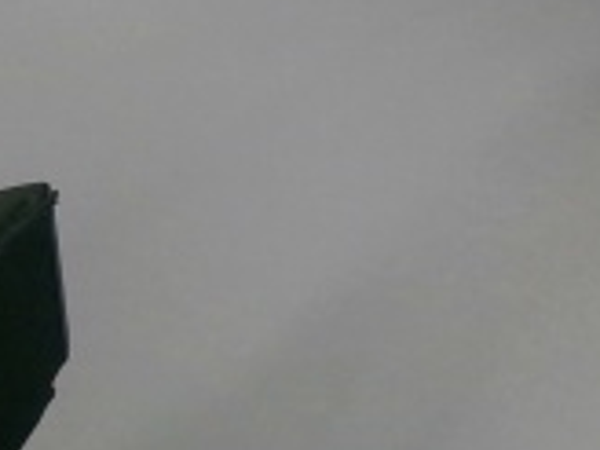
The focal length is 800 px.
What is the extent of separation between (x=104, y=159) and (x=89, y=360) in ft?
0.235

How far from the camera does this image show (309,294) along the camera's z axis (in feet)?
0.757

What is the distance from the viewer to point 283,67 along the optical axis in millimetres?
288

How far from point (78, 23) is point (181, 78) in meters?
0.051

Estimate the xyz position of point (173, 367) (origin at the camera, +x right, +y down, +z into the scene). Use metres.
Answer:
(-0.033, 0.038, 0.218)

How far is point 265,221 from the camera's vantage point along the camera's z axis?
0.807 ft

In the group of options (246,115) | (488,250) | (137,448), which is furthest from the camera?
(246,115)

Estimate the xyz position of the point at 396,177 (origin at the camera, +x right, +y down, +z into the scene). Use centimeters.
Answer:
(3.2, -1.6, 25.7)

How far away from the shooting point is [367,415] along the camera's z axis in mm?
210

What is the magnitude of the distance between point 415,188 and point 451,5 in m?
0.098

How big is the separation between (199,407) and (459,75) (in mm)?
153

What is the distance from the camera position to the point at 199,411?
21.0 centimetres

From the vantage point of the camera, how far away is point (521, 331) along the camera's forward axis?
224 mm

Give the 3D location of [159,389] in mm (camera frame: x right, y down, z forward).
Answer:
(-37, 43, 214)

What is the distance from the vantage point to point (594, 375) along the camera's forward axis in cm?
21.6

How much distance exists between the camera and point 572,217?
0.248 m

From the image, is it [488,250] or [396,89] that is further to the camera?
[396,89]

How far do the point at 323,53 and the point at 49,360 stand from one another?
0.221m

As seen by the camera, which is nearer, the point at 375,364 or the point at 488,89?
the point at 375,364

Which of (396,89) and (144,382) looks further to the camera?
(396,89)

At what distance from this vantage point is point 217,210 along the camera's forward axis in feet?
0.815

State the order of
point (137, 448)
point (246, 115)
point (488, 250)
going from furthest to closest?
point (246, 115), point (488, 250), point (137, 448)
